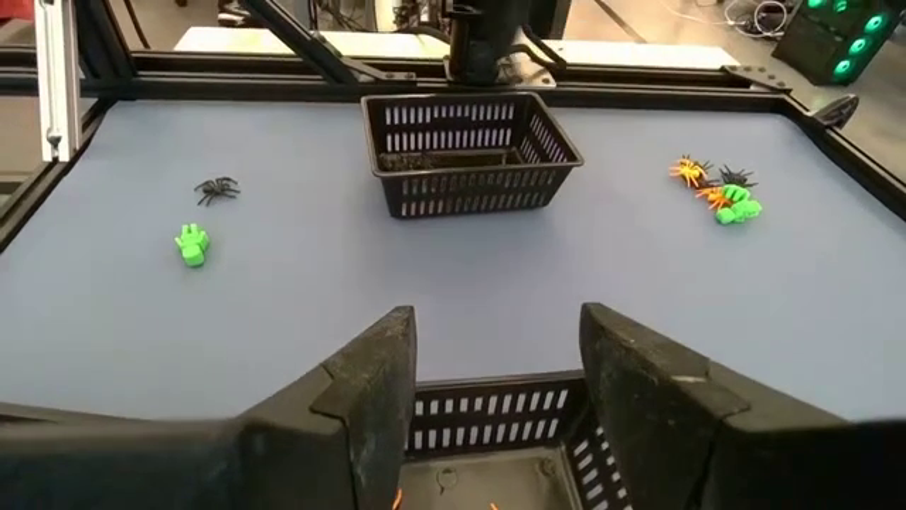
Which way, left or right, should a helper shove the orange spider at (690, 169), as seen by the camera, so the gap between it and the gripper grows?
right
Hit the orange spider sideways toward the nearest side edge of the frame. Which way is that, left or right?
right
